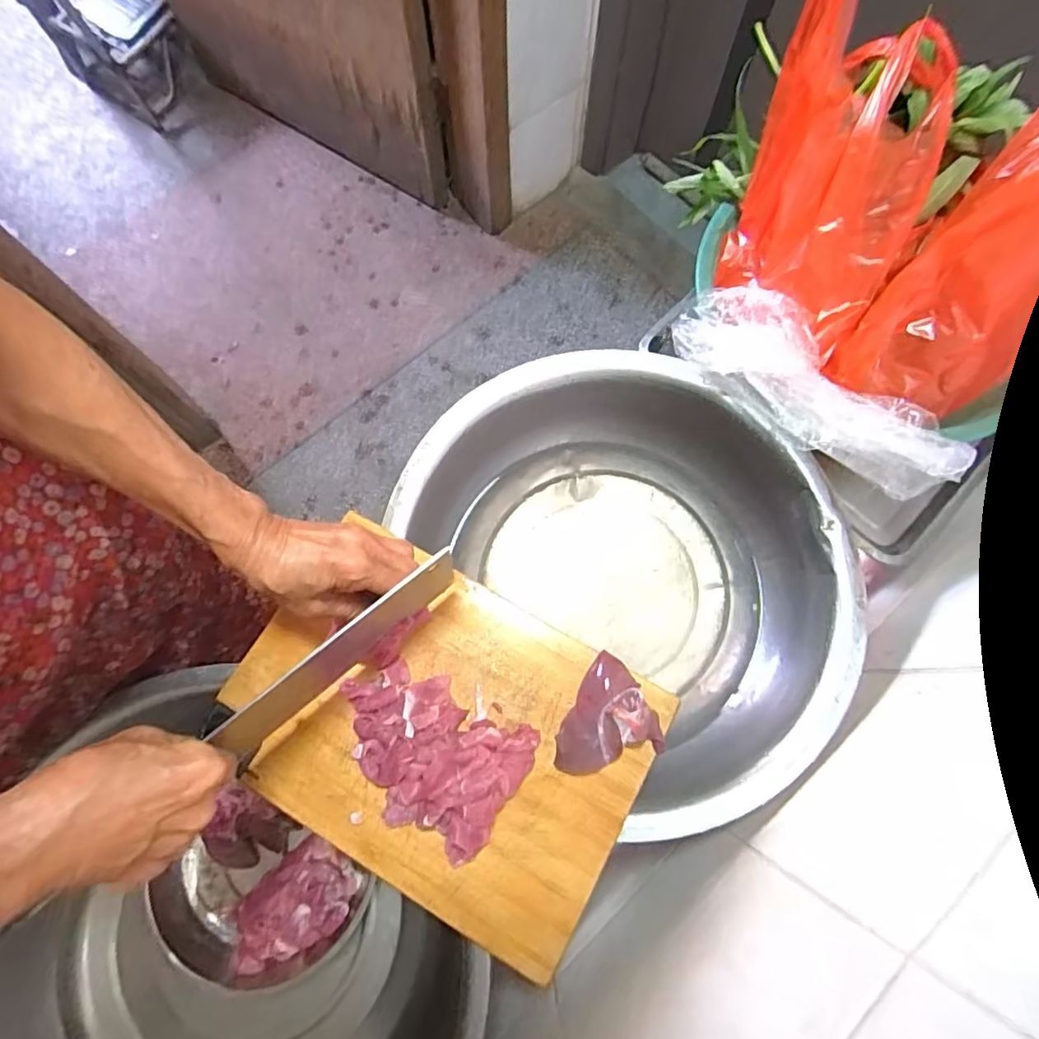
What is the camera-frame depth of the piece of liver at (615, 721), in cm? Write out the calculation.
Edges: (602, 651), (602, 769)
Real size across the view ≈ 9.3 cm
Apparent size = 769 - 651 = 118 px
Focal length ≈ 570 px
Distance from the camera = focal length * real size / apparent size = 570 * 9.3 / 118 = 44.9 cm
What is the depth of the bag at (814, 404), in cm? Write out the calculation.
Edges: (699, 296), (957, 481)
Real size across the view ≈ 29.9 cm
Apparent size = sqrt((957 - 699)^2 + (481 - 296)^2) = 317 px
Distance from the camera = focal length * real size / apparent size = 570 * 29.9 / 317 = 53.8 cm
